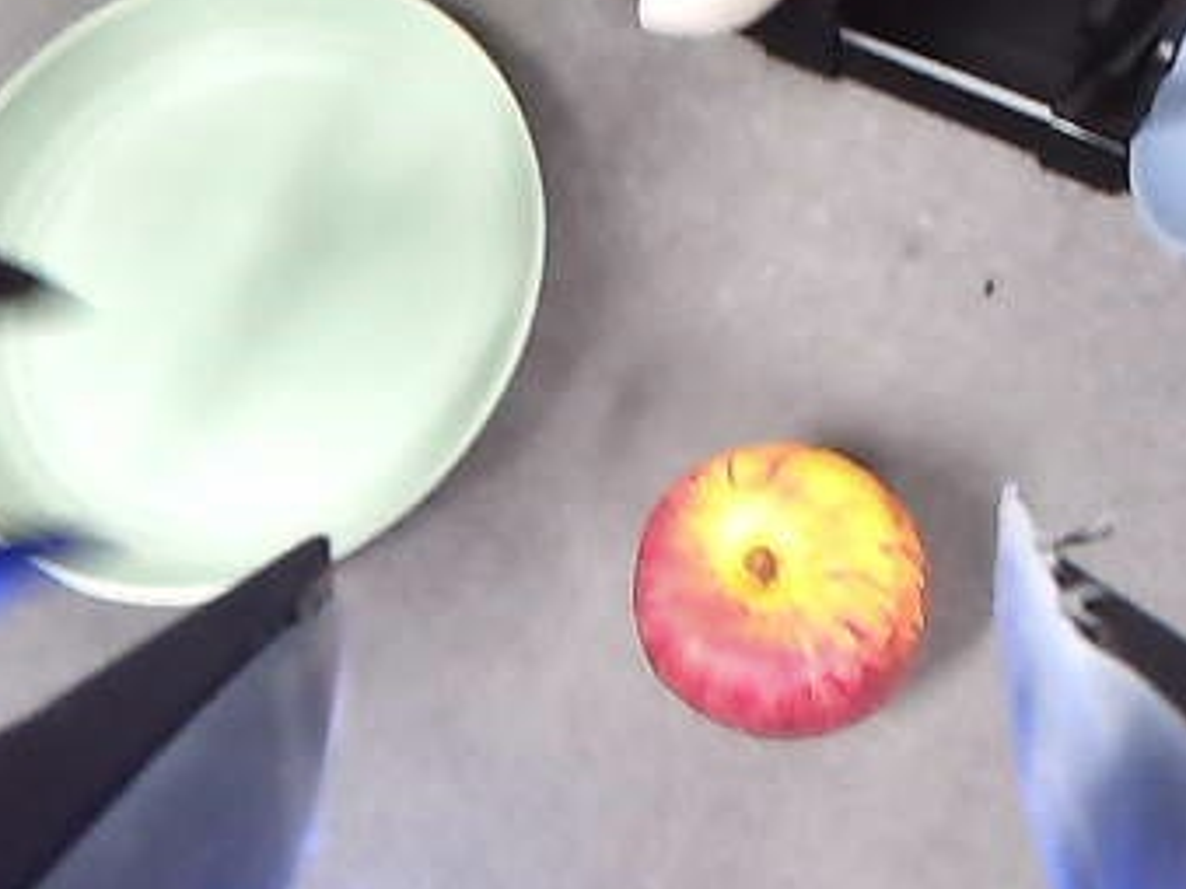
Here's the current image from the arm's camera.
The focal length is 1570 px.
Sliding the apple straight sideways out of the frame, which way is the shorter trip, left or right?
right
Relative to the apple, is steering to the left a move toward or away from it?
away from
